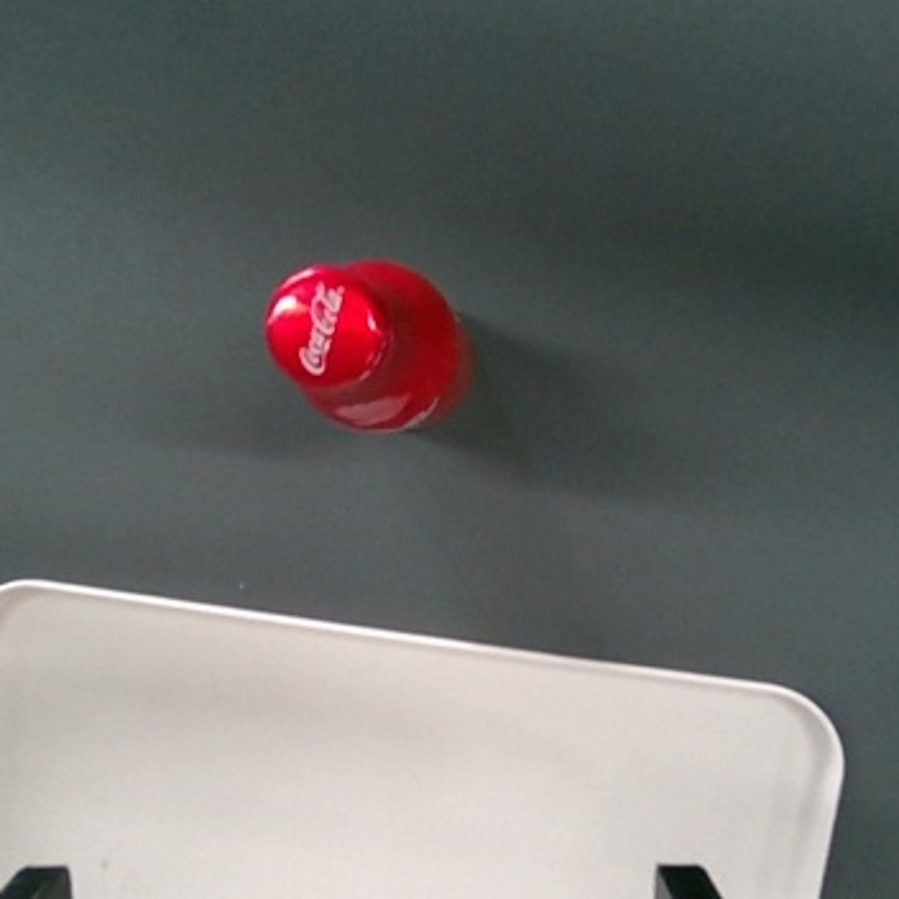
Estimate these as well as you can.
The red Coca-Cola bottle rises 18.6 centimeters from the work surface.
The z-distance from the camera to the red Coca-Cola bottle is 22.8 centimeters.
